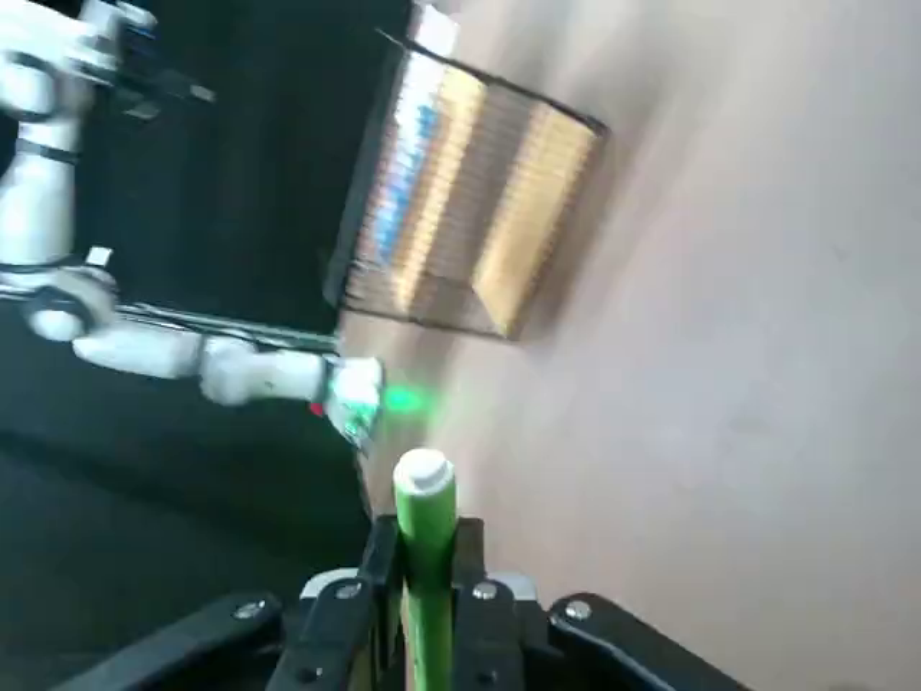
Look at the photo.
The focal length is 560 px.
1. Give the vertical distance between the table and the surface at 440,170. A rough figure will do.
Its height is 16 centimetres.
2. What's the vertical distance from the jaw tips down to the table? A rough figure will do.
The tips are 29 centimetres up.
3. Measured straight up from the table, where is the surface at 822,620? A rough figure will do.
It's 0 centimetres up.
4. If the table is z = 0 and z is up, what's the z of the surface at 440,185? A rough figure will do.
It's 16 centimetres up.
